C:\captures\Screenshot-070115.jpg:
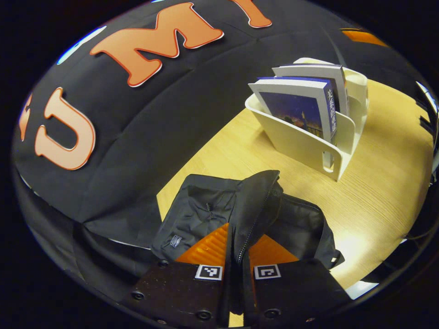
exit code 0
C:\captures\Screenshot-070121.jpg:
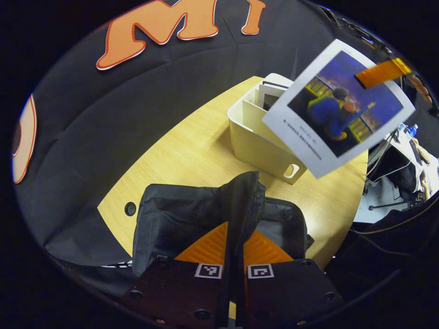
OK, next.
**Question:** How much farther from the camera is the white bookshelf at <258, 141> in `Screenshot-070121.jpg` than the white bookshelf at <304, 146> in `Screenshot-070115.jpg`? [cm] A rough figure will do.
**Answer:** 7 cm

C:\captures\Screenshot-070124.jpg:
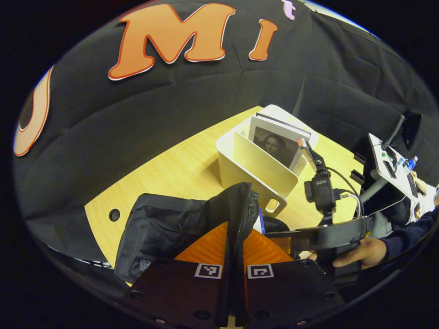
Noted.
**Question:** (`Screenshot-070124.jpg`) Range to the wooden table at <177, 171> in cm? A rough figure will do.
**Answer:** approximately 56 cm

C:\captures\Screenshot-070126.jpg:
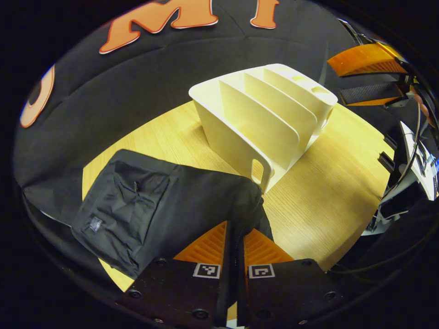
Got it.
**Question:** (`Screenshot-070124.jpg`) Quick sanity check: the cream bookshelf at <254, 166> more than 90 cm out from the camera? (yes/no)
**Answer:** no

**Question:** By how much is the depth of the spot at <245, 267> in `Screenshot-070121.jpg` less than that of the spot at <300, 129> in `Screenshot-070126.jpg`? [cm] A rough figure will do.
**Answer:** 25 cm

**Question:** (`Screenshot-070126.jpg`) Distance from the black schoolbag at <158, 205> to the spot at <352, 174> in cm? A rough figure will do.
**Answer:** approximately 52 cm

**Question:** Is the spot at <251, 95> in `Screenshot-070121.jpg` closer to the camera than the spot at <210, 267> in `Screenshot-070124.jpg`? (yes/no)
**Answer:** no

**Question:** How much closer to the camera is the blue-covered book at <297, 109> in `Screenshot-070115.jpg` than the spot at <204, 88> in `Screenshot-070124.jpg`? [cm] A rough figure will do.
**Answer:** 28 cm

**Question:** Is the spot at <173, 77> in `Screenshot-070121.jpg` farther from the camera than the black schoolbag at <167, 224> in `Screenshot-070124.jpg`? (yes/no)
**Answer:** yes

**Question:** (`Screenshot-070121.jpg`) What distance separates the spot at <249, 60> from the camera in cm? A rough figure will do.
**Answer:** approximately 58 cm

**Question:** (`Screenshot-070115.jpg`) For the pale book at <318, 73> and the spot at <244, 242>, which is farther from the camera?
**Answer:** the pale book at <318, 73>

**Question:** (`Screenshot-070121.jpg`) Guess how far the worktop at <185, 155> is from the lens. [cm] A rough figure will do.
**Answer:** approximately 53 cm

